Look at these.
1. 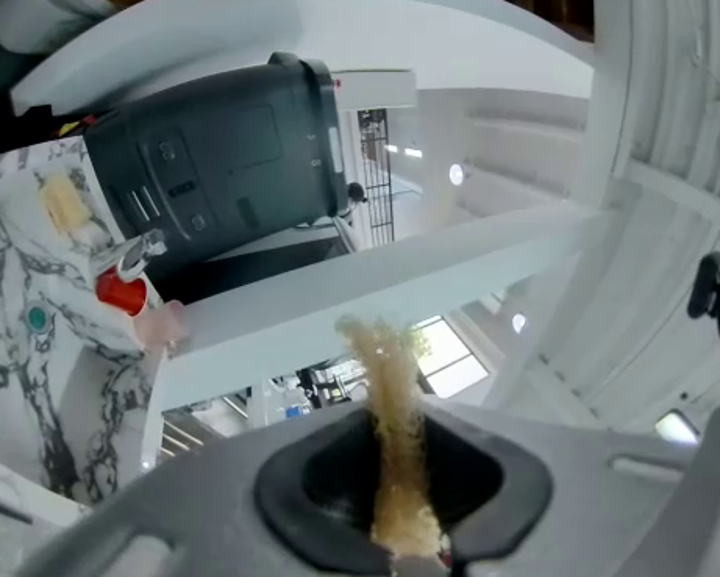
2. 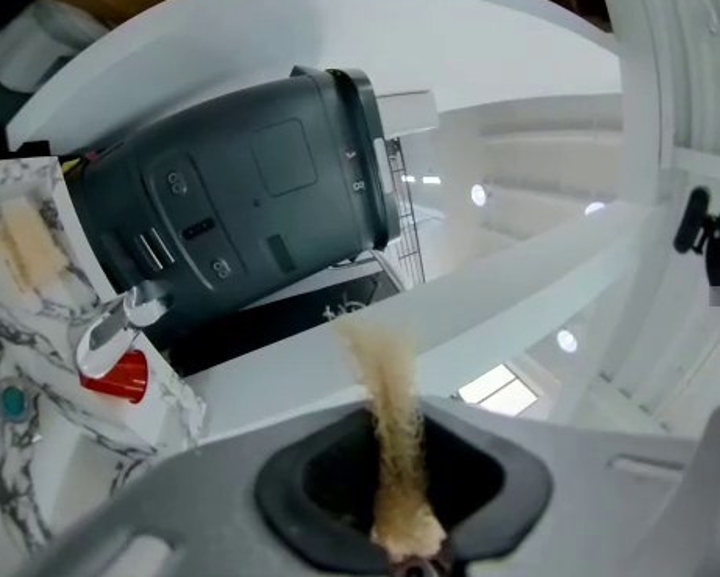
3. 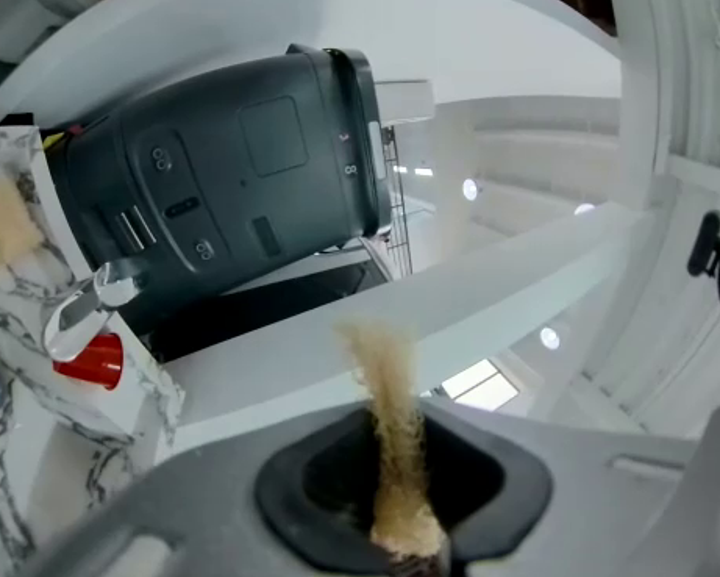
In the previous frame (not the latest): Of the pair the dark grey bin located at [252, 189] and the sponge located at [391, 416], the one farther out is the dark grey bin.
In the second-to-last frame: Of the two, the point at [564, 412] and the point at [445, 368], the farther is the point at [564, 412].
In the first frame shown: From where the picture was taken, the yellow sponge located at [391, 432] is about 0.093 meters away.
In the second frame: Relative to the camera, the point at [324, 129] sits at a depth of 0.511 meters.
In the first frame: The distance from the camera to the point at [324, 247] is 1.142 meters.
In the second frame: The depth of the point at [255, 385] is 0.538 meters.
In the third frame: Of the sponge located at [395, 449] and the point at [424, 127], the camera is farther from the point at [424, 127].
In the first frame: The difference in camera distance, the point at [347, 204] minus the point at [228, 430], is -0.621 meters.
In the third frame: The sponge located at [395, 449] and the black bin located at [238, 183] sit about 0.603 meters from each other.
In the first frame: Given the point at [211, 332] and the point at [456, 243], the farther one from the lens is the point at [456, 243].
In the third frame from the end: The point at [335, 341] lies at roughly 0.746 meters from the camera.
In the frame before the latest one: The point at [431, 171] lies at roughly 5.309 meters from the camera.
